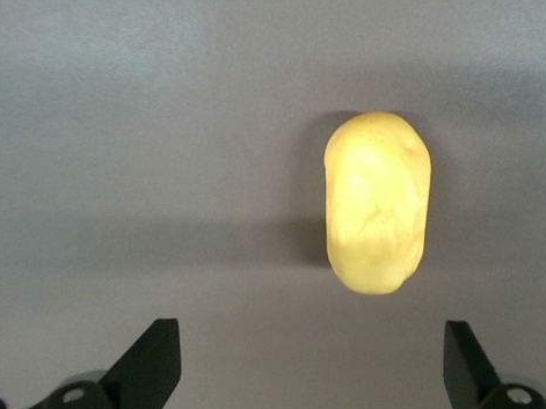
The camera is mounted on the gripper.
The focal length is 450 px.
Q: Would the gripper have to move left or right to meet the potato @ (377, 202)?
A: Right.
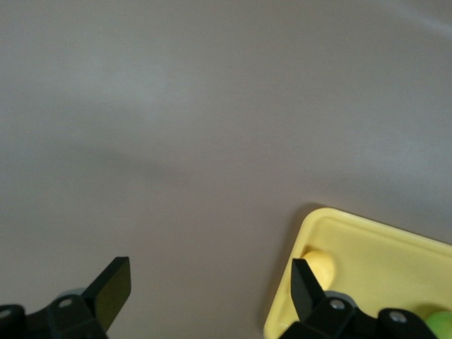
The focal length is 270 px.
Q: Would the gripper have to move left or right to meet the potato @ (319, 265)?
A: Right.
